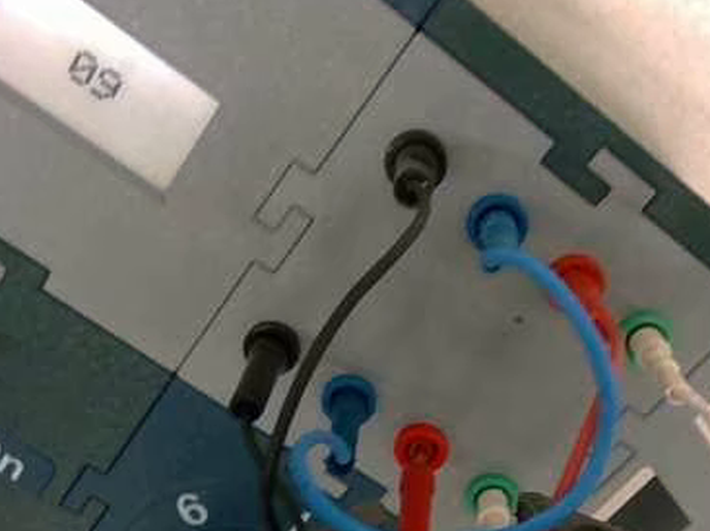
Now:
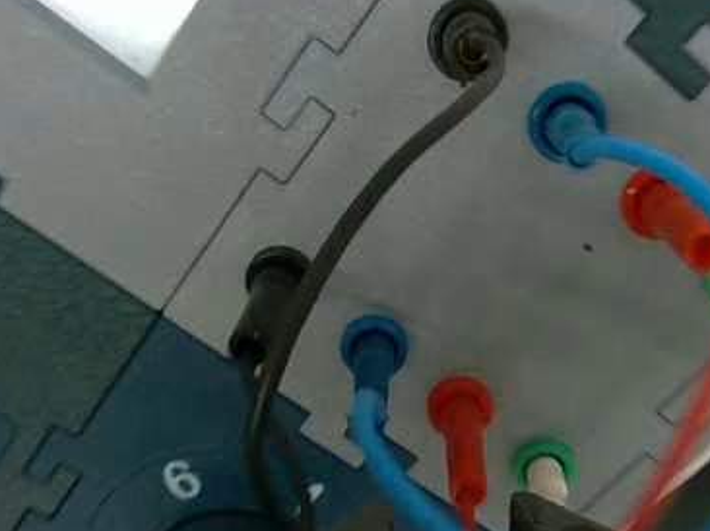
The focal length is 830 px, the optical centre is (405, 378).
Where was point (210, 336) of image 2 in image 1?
[215, 392]
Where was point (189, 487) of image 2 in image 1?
[197, 515]
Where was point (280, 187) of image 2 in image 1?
[270, 275]
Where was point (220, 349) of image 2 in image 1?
[223, 403]
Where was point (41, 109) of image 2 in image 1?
[79, 216]
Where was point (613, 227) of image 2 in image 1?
[538, 305]
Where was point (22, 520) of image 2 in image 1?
out of view
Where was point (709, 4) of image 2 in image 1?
[604, 134]
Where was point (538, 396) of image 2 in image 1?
[485, 438]
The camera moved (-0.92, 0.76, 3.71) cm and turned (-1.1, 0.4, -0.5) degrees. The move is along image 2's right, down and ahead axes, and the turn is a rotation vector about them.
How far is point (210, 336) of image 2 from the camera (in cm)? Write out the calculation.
In image 1: (215, 392)
Lens distortion: small
With the camera's turn undone = (215, 392) rotated by (1.1, -0.4, 0.5) degrees = (209, 374)
Parallax in y = 374 - 336 = 38 px
Pixels from centre = 374 - 378 = -4 px
Depth = (focal length * move down - pixels from centre * move ahead) / parallax = (830 * 0.76 - (-4) * 3.71) / 38 = (630.8 - (-14.84)) / 38 = 645.64 / 38 = 17.0 cm
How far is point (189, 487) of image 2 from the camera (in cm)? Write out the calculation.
In image 1: (197, 515)
Lens distortion: small
With the camera's turn undone = (197, 515) rotated by (1.1, -0.4, 0.5) degrees = (190, 497)
Parallax in y = 497 - 487 = 10 px
Pixels from centre = 497 - 378 = 119 px
Depth = (focal length * move down - pixels from centre * move ahead) / parallax = (830 * 0.76 - 119 * 3.71) / 10 = (630.8 - 441.49) / 10 = 189.31 / 10 = 18.9 cm
